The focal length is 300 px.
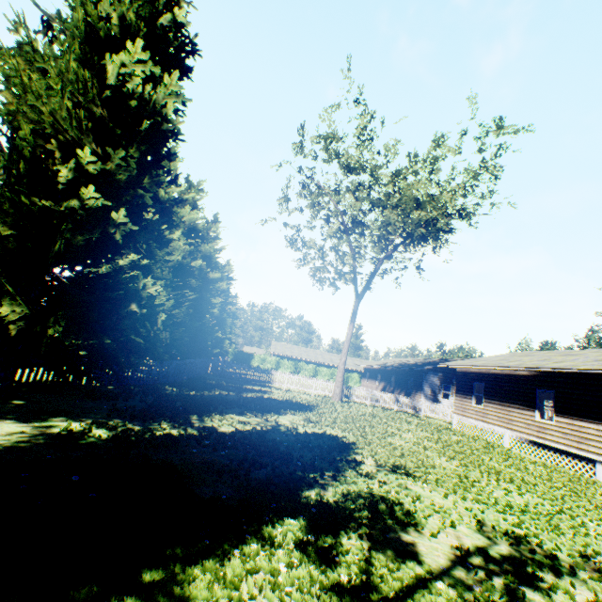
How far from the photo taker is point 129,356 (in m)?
12.0

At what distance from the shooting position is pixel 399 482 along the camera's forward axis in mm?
7020

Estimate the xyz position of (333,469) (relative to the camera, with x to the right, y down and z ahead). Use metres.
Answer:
(0.76, 3.97, 7.07)

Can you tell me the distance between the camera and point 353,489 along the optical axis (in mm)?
6062

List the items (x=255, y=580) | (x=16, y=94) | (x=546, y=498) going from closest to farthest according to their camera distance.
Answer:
(x=255, y=580)
(x=16, y=94)
(x=546, y=498)

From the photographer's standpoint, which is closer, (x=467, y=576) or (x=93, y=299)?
(x=467, y=576)

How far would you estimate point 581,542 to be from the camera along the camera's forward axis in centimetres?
574

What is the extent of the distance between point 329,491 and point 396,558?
1855 millimetres

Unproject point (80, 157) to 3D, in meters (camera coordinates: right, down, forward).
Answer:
(-5.53, -3.59, 7.54)

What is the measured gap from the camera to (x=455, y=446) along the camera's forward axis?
1374cm

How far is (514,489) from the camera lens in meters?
8.43

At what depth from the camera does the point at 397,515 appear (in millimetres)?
5223

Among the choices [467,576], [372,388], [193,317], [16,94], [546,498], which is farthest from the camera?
[372,388]

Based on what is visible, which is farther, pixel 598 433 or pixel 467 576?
pixel 598 433

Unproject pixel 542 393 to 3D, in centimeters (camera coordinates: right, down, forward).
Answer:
(1862, 715, 2323)

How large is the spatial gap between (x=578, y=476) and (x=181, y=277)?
2174 centimetres

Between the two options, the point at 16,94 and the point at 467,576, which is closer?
the point at 467,576

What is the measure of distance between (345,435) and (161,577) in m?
9.20

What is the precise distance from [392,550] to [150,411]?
7.09m

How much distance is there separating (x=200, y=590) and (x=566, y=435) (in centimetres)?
1773

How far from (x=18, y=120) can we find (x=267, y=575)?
32.5 feet

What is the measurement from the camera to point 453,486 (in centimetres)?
752

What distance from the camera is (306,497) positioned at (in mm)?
5211
